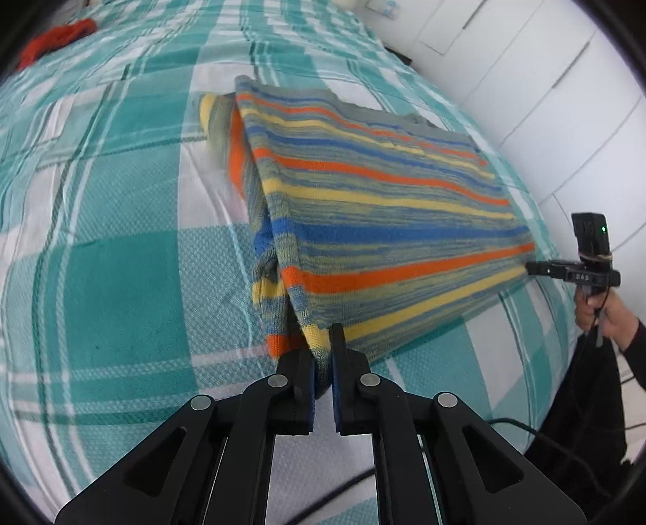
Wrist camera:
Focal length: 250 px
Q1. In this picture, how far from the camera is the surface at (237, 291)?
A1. It's roughly 120 millimetres from the lens.

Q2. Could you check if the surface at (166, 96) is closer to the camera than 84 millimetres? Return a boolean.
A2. False

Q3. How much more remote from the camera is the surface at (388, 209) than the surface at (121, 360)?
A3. by 100 millimetres

